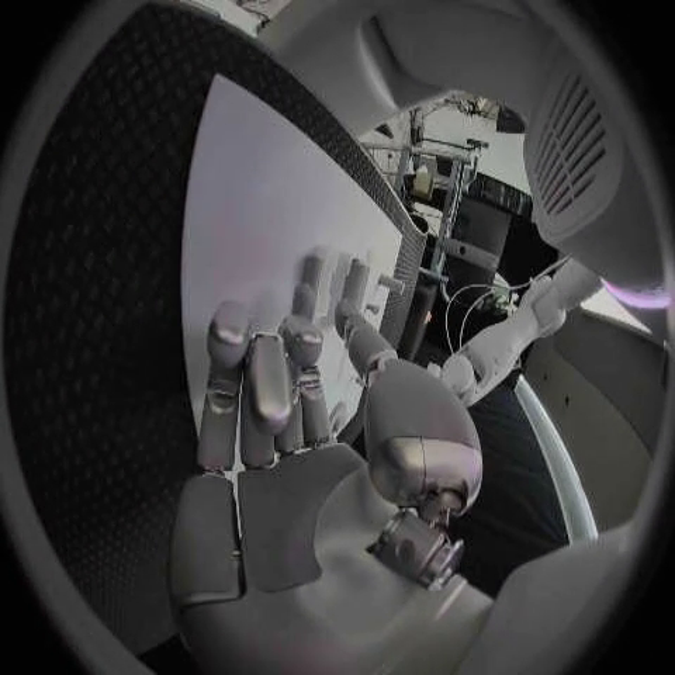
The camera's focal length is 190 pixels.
the surface at (293, 203) depth: 0.13 meters.
the surface at (317, 277) vs the surface at (490, 459) nearer: The surface at (317, 277).
distant one of the surface at (467, 279), the surface at (294, 263): The surface at (467, 279).
range to the surface at (490, 438): 1.19 meters.
depth of the surface at (197, 229): 0.08 meters.
real distance the surface at (197, 229) to the surface at (294, 263): 0.08 meters.
